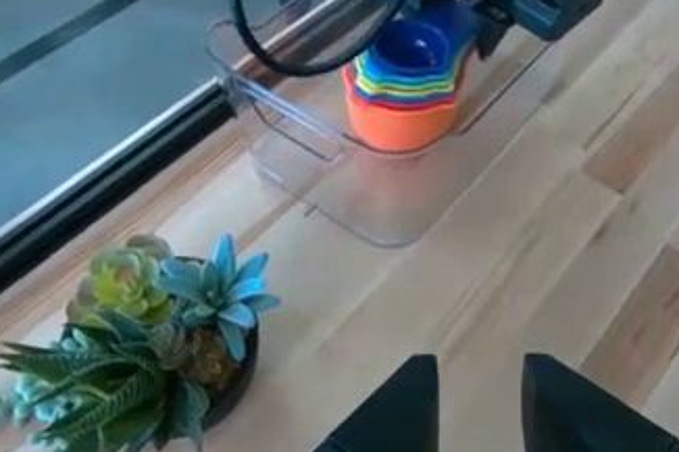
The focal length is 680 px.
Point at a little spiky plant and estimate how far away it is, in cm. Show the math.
Location: (219, 286)
Edges: (190, 328), (236, 261)
Span in the image = sqrt((236 - 190)**2 + (328 - 261)**2) = 81 px
Actual span ~ 4.2 cm
Distance = focal length * actual span / span in the image = 680 * 4.2 / 81 = 35.3 cm
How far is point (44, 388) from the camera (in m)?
0.334
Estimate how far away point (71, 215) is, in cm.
45.3
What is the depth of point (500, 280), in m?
0.452
